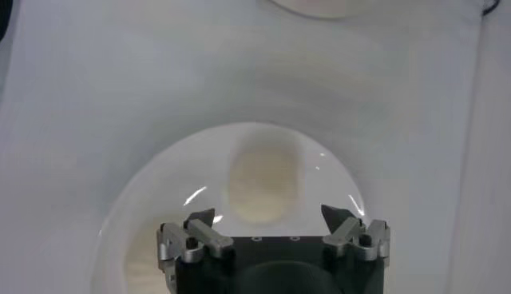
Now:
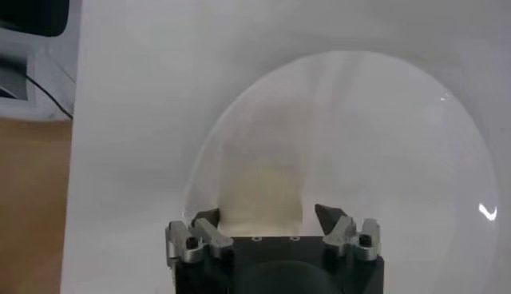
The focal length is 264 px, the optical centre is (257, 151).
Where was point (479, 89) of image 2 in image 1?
[363, 153]
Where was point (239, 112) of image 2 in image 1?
[155, 167]
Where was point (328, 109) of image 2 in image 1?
[236, 166]
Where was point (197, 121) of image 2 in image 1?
[118, 171]
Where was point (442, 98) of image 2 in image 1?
[329, 162]
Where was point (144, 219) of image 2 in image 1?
[58, 259]
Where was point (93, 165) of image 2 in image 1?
[8, 209]
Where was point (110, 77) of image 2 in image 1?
[35, 128]
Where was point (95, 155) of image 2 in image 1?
[11, 199]
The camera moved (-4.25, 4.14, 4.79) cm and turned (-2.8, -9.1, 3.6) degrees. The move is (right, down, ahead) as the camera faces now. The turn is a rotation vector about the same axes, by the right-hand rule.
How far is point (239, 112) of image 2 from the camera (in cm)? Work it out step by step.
Same point in image 1: (155, 167)
Lens distortion: small
With the camera's turn undone = (155, 167) rotated by (2.8, 9.1, -3.6) degrees = (202, 158)
Parallax in y = 158 - 112 = 46 px
Pixels from centre = 158 - 151 = 7 px
Depth = (focal length * move down - pixels from centre * move ahead) / parallax = (264 * 4.14 - 7 * 4.79) / 46 = (1092.96 - 33.53) / 46 = 1059.43 / 46 = 23.0 cm
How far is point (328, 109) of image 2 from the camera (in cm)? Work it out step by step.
Same point in image 1: (236, 166)
Lens distortion: small
With the camera's turn undone = (236, 166) rotated by (2.8, 9.1, -3.6) degrees = (279, 153)
Parallax in x = 279 - 328 = -49 px
Pixels from centre = 279 - 257 = 22 px
Depth = (focal length * move right - pixels from centre * move ahead) / parallax = (264 * (-4.25) - 22 * 4.79) / (-49) = (-1122 - 105.38) / (-49) = -1227.38 / (-49) = 25.0 cm
